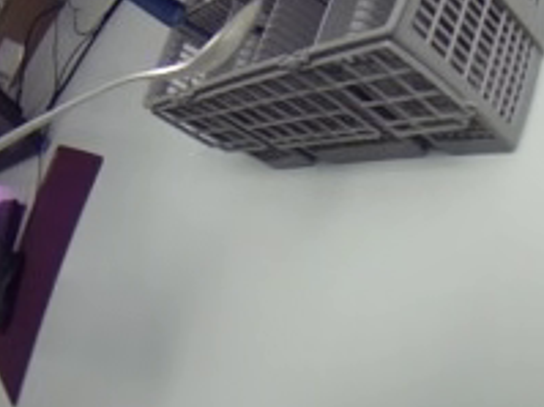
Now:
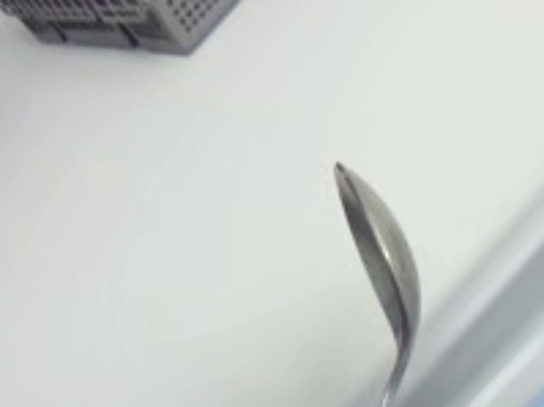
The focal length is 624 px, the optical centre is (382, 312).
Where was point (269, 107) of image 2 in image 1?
out of view
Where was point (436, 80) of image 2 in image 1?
out of view
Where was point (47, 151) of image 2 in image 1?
[371, 304]
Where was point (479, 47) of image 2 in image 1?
out of view
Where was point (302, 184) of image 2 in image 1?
out of view
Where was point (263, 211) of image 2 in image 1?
out of view
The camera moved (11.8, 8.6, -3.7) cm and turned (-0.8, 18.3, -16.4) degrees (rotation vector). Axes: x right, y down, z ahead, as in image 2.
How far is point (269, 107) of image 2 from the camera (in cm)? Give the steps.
Same point in image 1: out of view, so can't triangulate
Depth by eye ≈ 32.9 cm
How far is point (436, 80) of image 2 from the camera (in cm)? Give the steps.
Same point in image 1: out of view, so can't triangulate
Depth by eye ≈ 30.3 cm
